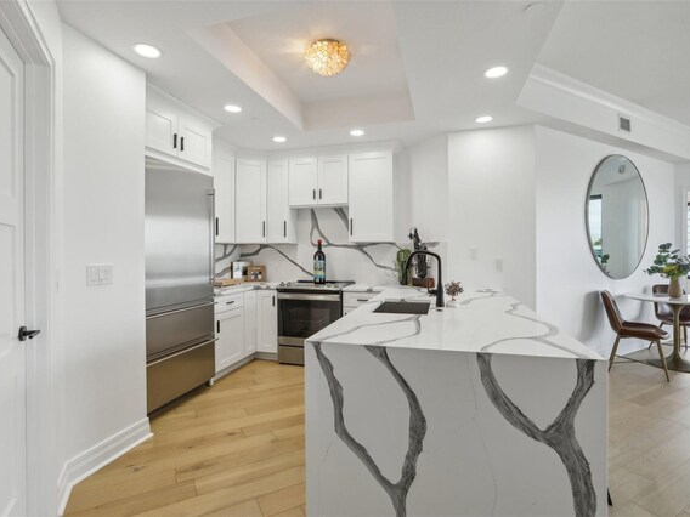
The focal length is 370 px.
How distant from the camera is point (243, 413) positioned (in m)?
2.75

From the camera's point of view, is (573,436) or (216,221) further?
(216,221)

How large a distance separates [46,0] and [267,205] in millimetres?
2803

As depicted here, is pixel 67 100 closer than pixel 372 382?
No

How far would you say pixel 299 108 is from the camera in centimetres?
353

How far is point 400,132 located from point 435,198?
0.77 meters

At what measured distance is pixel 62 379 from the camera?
184 cm

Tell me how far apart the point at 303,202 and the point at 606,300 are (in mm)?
3316

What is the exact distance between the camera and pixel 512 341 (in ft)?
4.57

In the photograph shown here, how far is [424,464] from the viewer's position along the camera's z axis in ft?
4.35

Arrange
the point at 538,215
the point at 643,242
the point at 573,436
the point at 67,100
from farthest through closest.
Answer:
the point at 643,242
the point at 538,215
the point at 67,100
the point at 573,436

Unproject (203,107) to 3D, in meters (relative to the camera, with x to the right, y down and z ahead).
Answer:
(-1.15, -1.23, 2.95)

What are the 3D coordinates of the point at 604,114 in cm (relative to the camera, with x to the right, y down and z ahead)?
(260, -144, 372)

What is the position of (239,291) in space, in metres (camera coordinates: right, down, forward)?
(-1.08, 0.34, 3.72)

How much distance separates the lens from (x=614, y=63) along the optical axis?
3039mm

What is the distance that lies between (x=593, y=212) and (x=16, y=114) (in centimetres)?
465

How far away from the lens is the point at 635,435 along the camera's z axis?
245cm

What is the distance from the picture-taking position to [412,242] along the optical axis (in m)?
4.14

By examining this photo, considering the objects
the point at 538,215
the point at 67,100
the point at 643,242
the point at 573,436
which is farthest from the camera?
the point at 643,242

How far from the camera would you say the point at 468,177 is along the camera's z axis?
362 cm

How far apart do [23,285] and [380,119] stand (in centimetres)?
293

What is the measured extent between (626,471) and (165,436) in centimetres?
276

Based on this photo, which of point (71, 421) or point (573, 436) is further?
point (71, 421)
